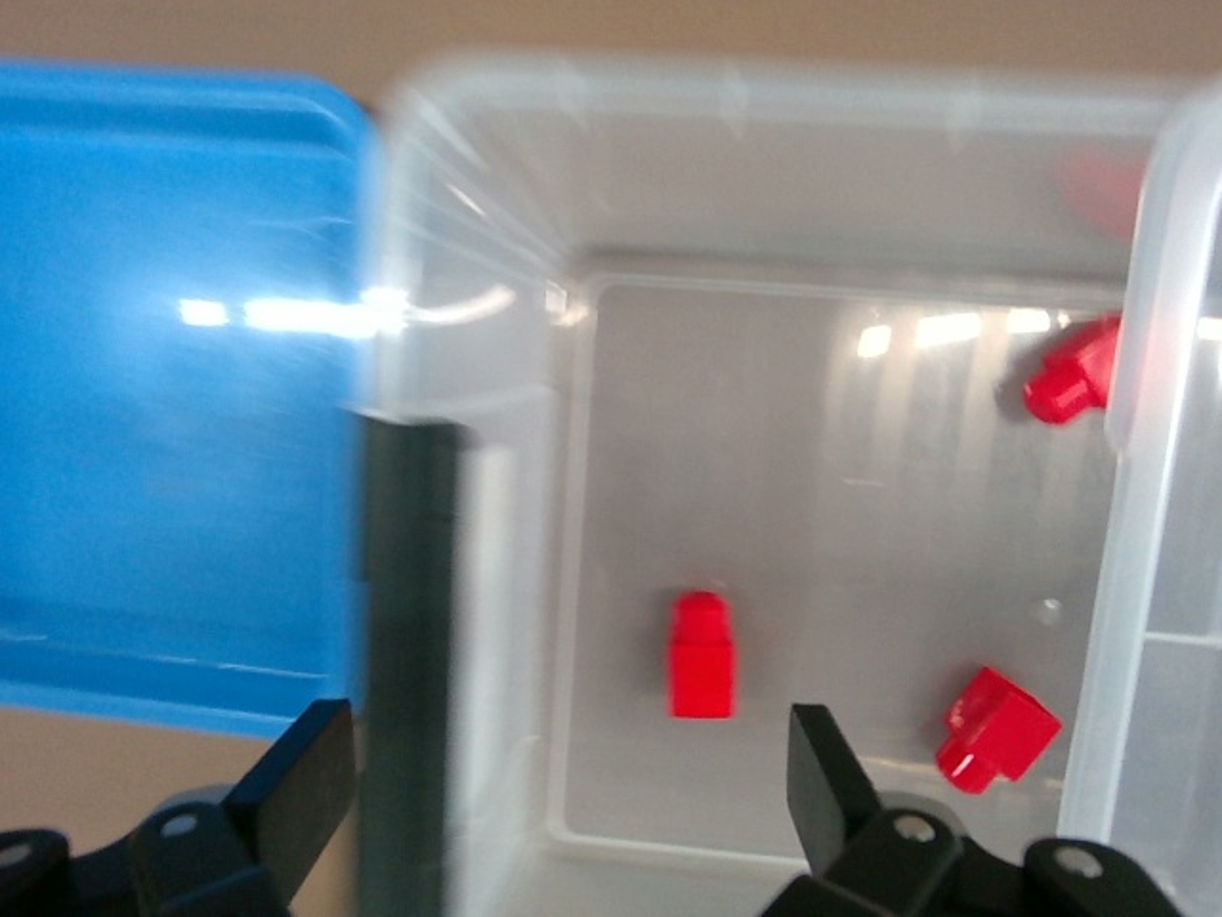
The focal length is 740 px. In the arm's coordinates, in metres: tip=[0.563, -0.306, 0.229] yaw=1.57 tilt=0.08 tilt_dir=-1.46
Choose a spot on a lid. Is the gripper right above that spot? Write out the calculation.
Lid: pixel (184, 329)
Going straight down, the gripper lands at: (630, 543)
Offset right in the picture ≈ -0.237 m
Offset up in the picture ≈ 0.118 m
Picture right, in the arm's axes = (cos(yaw), sin(yaw)) = (cos(1.57), sin(1.57)) = (0.001, 1.000)
Picture up, in the arm's axes = (-sin(yaw), cos(yaw)) = (-1.000, 0.001)
Move = offset right × picture right + offset up × picture up = -0.237 × (0.001, 1.000) + 0.118 × (-1.000, 0.001) = (-0.118, -0.237) m
Goal = tip + move = (0.563, -0.306) + (-0.118, -0.237) = (0.445, -0.543) m
Distance to move = √((-0.118)² + (-0.237)²) = 0.265 m
Lined up (within 0.02 m)? 0.265 ≥ 0.02, so no
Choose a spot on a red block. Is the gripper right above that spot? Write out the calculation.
Red block: pixel (999, 725)
Going straight down, the gripper lands at: (630, 543)
Offset right in the picture ≈ 0.179 m
Offset up in the picture ≈ -0.085 m
Picture right, in the arm's axes = (cos(yaw), sin(yaw)) = (cos(1.57), sin(1.57)) = (0.001, 1.000)
Picture up, in the arm's axes = (-sin(yaw), cos(yaw)) = (-1.000, 0.001)
Move = offset right × picture right + offset up × picture up = 0.179 × (0.001, 1.000) + (-0.085) × (-1.000, 0.001) = (0.085, 0.179) m
Goal = tip + move = (0.563, -0.306) + (0.085, 0.179) = (0.648, -0.127) m
Distance to move = √(0.085² + 0.179²) = 0.198 m
Lined up (within 0.02 m)? 0.198 ≥ 0.02, so no
